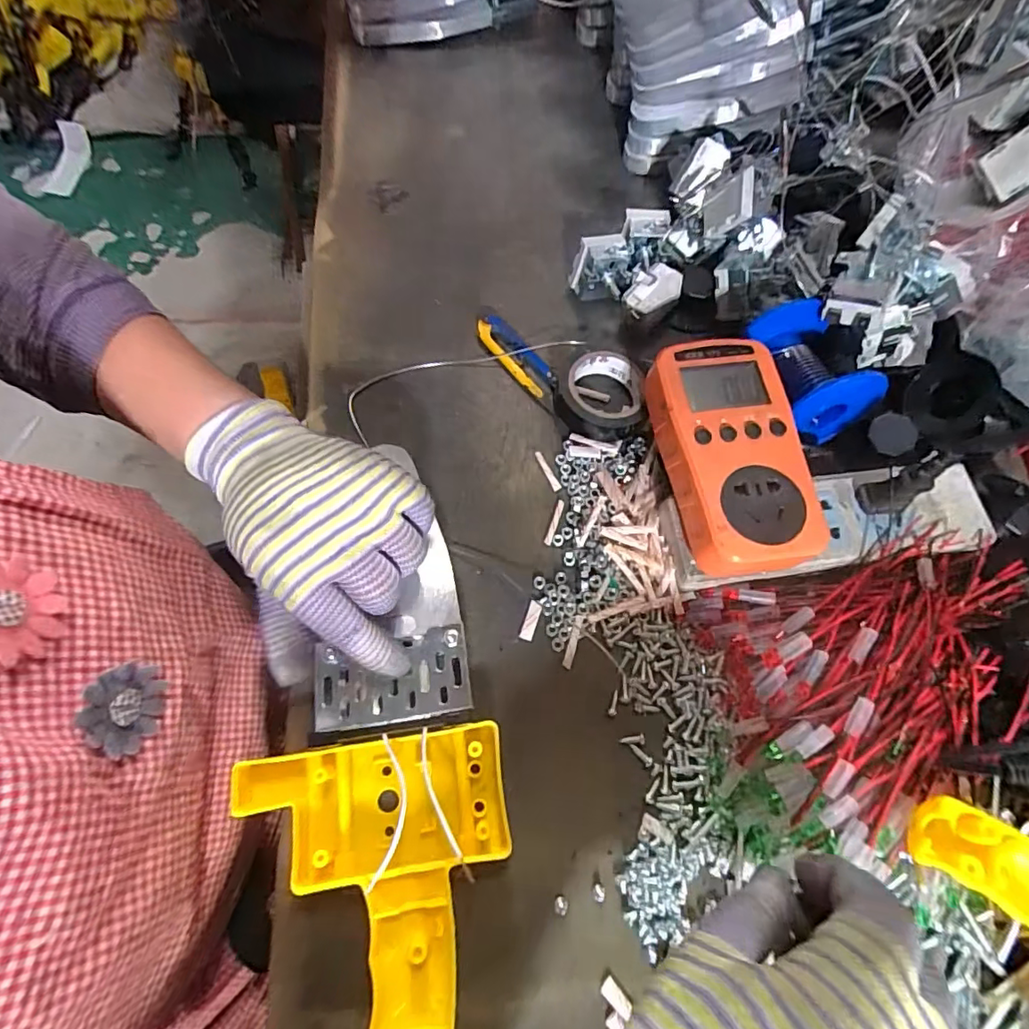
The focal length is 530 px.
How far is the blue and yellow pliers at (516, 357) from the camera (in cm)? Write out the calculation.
Edges: (479, 317), (552, 394)
Real size parallel to the image plane: about 7.1 cm
Size in the image = sqrt((552 - 479)^2 + (394 - 317)^2) = 106 px
Depth = focal length * real size / size in the image = 530 * 7.1 / 106 = 35.5 cm
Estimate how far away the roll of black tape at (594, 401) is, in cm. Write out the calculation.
Edges: (554, 403), (643, 403)
Real size parallel to the image plane: about 5.8 cm
Size in the image = 643 - 554 = 89 px
Depth = focal length * real size / size in the image = 530 * 5.8 / 89 = 34.5 cm
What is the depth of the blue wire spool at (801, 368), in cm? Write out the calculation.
Edges: (768, 309), (852, 425)
Real size parallel to the image plane: about 8.6 cm
Size in the image = sqrt((852 - 768)^2 + (425 - 309)^2) = 143 px
Depth = focal length * real size / size in the image = 530 * 8.6 / 143 = 31.9 cm
